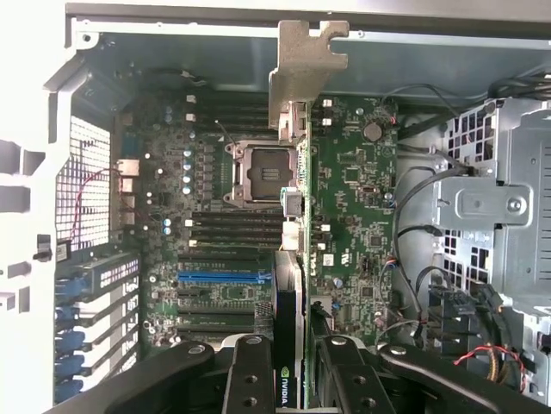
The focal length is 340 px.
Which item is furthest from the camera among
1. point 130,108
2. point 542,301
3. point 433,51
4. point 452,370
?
point 130,108

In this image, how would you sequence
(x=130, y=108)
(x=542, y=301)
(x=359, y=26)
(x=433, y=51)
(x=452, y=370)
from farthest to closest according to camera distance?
(x=130, y=108) → (x=542, y=301) → (x=433, y=51) → (x=359, y=26) → (x=452, y=370)

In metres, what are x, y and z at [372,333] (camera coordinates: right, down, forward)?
(0.112, 0.140, 0.387)

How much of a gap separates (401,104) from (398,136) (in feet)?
0.119

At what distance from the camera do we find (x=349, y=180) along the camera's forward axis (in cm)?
38.3

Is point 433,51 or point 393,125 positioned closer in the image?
point 433,51

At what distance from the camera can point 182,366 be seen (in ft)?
0.292

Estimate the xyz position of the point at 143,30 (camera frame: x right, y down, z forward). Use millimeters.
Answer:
(-91, -124, 232)

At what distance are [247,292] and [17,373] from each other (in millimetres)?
289

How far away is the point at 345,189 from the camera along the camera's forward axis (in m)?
0.384

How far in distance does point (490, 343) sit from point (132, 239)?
14.61 inches

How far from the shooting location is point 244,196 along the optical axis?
37.6cm

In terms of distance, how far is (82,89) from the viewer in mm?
251

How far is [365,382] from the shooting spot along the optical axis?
80mm

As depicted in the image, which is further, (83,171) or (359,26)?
(83,171)

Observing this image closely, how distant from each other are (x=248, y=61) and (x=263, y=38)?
0.206ft

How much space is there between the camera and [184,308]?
382mm

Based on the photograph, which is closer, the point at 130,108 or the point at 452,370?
the point at 452,370

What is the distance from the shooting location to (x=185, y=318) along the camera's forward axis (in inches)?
15.04

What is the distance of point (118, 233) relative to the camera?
0.357 meters

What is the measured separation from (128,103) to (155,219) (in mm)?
125

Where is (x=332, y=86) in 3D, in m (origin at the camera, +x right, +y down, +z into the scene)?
(0.062, -0.132, 0.361)

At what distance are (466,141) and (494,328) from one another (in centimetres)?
18.8
